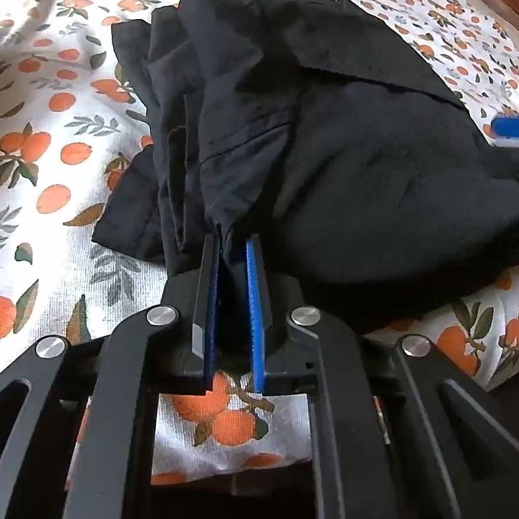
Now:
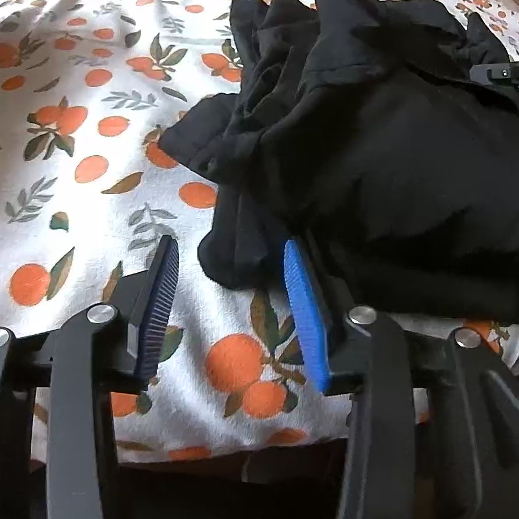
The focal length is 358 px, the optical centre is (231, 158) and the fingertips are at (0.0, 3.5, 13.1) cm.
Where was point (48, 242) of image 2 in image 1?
[14, 274]
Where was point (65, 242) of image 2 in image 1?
[29, 275]
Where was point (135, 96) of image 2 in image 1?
[98, 121]
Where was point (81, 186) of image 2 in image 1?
[44, 216]
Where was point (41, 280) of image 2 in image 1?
[8, 313]
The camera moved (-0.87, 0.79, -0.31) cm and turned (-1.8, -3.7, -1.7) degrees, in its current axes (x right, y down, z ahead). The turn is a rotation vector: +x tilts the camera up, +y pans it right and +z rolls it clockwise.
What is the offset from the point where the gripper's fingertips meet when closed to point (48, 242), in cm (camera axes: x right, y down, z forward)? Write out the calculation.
In image 1: (14, 274)
Lens distortion: too large to triangulate
Depth by eye: about 15.5 cm
Right of the camera: about -8.9 cm
Down from the camera: about 4.1 cm
Offset = (right, down, depth) - fingertips = (-8.9, 4.1, 15.5) - (0.0, 3.5, 13.1) = (-8.9, 0.6, 2.4) cm
Between the fingers? no
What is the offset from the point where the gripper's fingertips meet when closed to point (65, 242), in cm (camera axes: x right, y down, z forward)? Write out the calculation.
In image 1: (29, 275)
Lens distortion: too large to triangulate
Depth by eye: about 15.4 cm
Right of the camera: about -7.9 cm
Down from the camera: about 4.1 cm
Offset = (right, down, depth) - fingertips = (-7.9, 4.1, 15.4) - (0.0, 3.5, 13.1) = (-7.9, 0.6, 2.3) cm
Between the fingers? no
